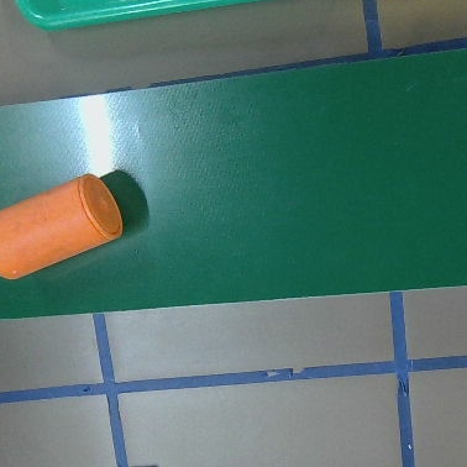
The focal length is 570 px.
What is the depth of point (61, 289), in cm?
40.7
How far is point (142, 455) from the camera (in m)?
0.50
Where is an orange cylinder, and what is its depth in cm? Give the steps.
Location: (71, 219)
Opposite edges: (35, 196), (61, 260)
Apparent size = √((61 − 35)² + (260 − 196)²) = 69 px
True size ≈ 4.5 cm
Depth = focal length × true size ÷ apparent size = 570 × 4.5 ÷ 69 = 37.2 cm
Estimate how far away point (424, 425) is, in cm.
46.5
